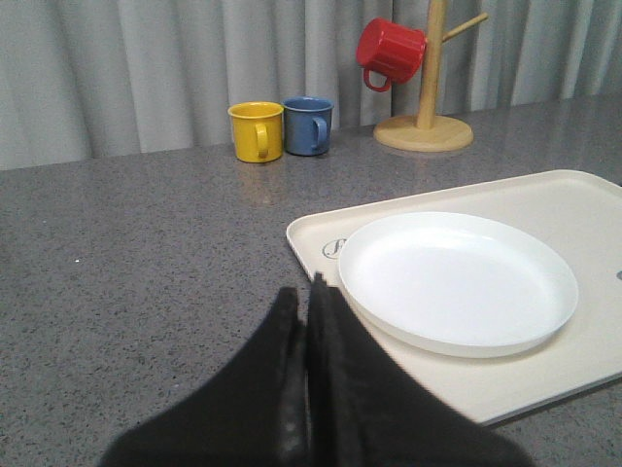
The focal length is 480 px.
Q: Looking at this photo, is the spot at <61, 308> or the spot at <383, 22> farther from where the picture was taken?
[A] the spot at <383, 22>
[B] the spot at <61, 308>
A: A
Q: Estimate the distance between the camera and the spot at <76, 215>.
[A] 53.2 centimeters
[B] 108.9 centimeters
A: A
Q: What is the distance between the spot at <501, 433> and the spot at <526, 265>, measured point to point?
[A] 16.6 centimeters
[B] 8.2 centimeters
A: A
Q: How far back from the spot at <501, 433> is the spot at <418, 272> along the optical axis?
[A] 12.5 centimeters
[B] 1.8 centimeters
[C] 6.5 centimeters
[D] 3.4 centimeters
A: A
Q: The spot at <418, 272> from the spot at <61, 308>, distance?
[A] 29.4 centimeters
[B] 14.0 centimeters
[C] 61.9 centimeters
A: A
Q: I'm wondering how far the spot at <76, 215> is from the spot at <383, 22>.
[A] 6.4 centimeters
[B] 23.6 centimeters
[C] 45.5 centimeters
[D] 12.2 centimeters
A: C
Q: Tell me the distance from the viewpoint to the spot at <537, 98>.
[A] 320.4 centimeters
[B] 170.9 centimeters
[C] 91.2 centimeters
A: C
